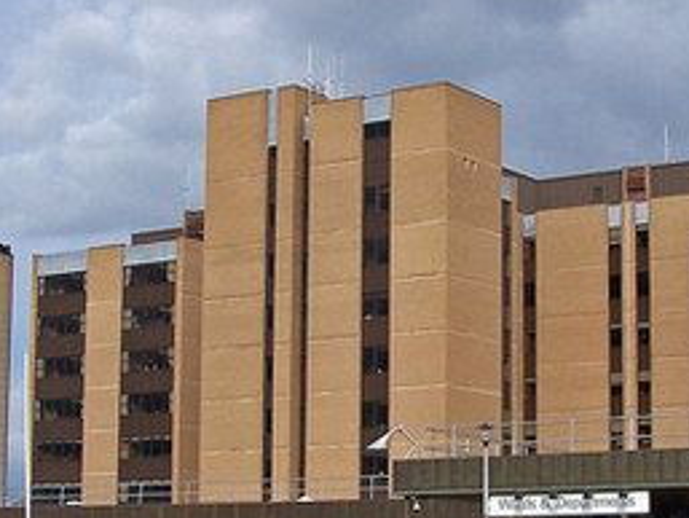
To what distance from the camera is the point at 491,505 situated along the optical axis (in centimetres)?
5201

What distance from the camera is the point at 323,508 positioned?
7129 cm

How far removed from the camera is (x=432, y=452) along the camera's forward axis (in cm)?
7938

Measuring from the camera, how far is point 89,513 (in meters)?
76.1

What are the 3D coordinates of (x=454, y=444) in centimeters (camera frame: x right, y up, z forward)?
(442, -747, 7664)

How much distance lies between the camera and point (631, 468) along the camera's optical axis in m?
50.1

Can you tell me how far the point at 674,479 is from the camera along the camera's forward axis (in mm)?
49456

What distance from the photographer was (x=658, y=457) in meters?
49.6

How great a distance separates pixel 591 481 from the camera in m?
50.7

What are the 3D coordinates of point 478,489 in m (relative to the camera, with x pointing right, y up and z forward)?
(3.78, -6.52, 53.64)

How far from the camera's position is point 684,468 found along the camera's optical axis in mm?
49288
